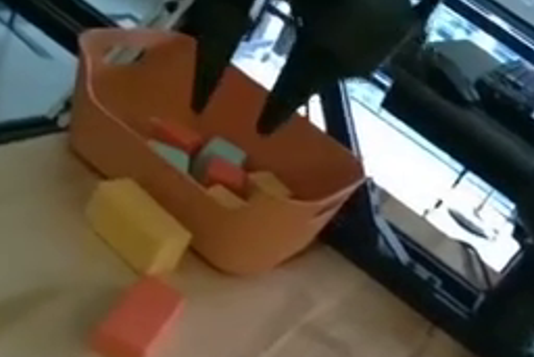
Operator: With the gripper camera view in mind, would the yellow block located at [134, 224] be wider than 1.8cm? (Y/N)
Robot: Y
Operator: Which way along the image's horizontal axis does the yellow block located at [134, 224] need to go to meet the yellow-orange block located at [228, 199]? Reply with left or right.
Robot: right
Operator: right or left: where does the orange bin located at [255, 234] have to go to get to the yellow block located at [134, 224]?
Robot: left
